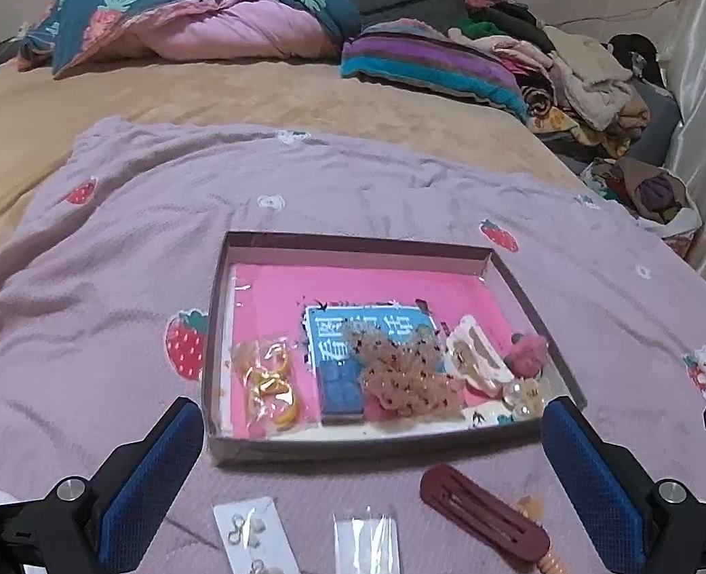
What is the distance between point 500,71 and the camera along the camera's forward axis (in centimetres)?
117.4

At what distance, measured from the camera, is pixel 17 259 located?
1.049 feet

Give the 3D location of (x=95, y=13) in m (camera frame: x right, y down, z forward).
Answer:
(-0.756, -0.789, 0.846)

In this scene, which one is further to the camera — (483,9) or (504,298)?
(483,9)

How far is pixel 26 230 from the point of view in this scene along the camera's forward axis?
34.3cm

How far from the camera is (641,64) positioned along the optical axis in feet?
5.078

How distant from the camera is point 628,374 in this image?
39.2 cm

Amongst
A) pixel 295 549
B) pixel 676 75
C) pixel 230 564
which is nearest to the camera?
pixel 230 564

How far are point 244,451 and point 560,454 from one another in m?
0.207

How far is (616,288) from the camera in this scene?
514 mm

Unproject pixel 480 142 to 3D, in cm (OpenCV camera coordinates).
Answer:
(29.3, -33.7, 89.7)

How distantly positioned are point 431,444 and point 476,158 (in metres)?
0.678

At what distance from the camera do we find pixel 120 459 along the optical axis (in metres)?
0.078

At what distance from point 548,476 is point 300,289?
28.8 centimetres

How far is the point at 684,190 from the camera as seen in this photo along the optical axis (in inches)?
52.78

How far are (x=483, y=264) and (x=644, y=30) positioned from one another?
218.0 centimetres

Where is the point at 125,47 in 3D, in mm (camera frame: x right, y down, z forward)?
(-687, -710, 962)

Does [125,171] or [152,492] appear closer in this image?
[152,492]

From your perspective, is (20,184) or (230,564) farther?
(20,184)

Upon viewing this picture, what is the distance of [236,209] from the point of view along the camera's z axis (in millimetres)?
478

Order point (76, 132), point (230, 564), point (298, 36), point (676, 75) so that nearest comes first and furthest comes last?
point (230, 564), point (76, 132), point (298, 36), point (676, 75)

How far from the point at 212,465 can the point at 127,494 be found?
0.210m

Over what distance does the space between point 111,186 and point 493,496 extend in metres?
0.536
